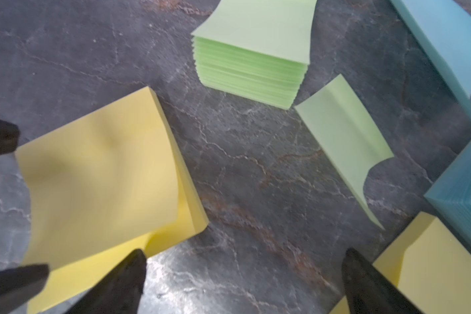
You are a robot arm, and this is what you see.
Q: From the camera's view, is the claim 'the curled yellow page at (425, 263) is not right of the thin green page at (336, 118)' mistaken?
A: yes
Q: If tape were laid horizontally from the left edge of the picture, which would it reach using less tape, the blue page at (464, 54) or the thin green page at (336, 118)?
A: the thin green page
Q: If the image were displayed upside down on a monitor, which of the curled yellow page at (425, 263) or the blue page at (464, 54) would a viewer see further down the screen?
A: the blue page
Q: After a pan to centre the blue page at (464, 54) that goes twice as far as needed, on which side of centre does the blue page at (464, 54) end up, left or right?
A: left
Q: Once the picture is rotated 180 degrees, which would have the smaller top-origin y pixel value, the thin green page at (336, 118) or the blue page at (464, 54)?
A: the thin green page
